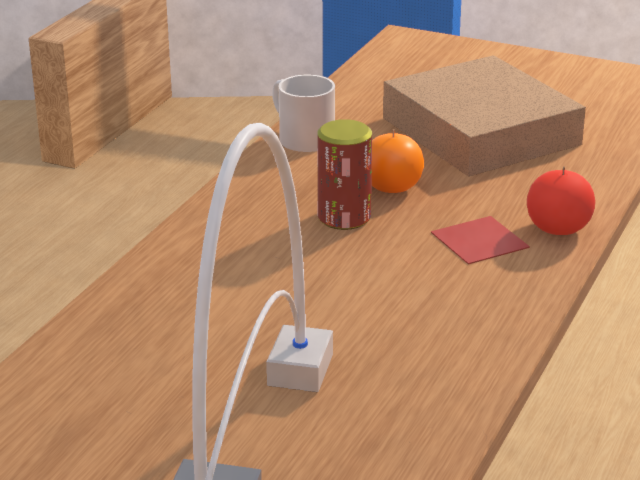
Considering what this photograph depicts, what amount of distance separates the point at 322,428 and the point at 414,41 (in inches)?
40.50

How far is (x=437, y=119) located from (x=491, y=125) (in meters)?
0.075

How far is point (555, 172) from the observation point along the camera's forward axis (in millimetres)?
1746

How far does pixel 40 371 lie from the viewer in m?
1.517

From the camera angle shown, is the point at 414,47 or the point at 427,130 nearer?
the point at 427,130

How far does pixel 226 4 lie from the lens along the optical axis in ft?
13.738

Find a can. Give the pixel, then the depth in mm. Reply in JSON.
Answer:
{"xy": [344, 174], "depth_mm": 1737}

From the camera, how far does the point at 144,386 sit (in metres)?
1.493

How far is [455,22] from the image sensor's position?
3569mm

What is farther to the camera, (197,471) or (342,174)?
(342,174)

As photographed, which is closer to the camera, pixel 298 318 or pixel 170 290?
pixel 298 318

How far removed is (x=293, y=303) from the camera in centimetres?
144.3

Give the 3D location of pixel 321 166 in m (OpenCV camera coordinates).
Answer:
(0.002, -0.089, 1.749)

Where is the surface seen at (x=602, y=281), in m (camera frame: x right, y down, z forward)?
(0.661, 0.097, 3.395)

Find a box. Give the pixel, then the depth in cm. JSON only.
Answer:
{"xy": [483, 114], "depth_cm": 193.3}

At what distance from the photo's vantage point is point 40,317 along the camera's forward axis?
327.0 cm

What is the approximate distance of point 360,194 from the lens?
1757 millimetres

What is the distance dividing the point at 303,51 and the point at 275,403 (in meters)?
2.891

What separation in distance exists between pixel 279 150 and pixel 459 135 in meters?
0.640
